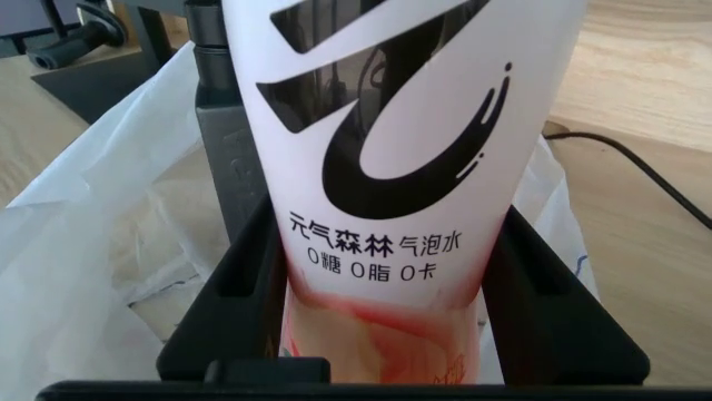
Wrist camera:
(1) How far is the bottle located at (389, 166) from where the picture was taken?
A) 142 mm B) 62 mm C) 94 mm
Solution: B
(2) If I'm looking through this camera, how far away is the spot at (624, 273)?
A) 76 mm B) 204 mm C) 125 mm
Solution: B
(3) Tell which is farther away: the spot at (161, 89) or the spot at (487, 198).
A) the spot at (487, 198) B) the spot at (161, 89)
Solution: B
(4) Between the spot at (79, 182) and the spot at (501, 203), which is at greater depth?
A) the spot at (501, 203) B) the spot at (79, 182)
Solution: B
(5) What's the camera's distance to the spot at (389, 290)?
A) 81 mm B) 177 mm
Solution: A
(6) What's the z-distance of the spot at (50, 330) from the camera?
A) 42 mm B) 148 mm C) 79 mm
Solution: B
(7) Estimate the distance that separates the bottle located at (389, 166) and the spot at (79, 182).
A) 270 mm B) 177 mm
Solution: B
